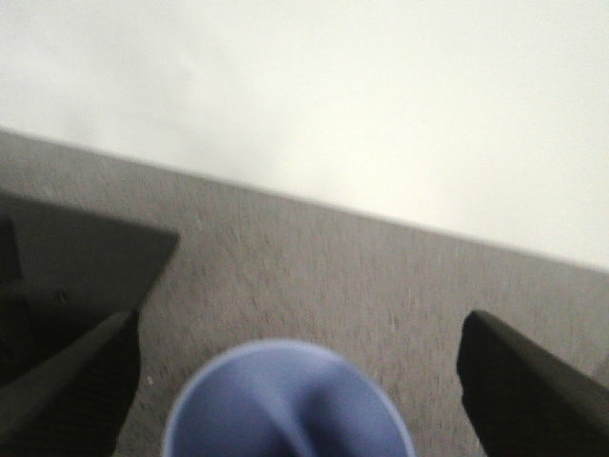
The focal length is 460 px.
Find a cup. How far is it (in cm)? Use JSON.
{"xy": [286, 410], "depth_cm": 21.5}
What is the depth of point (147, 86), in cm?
42.9
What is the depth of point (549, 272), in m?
0.457
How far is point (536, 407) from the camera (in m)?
0.084
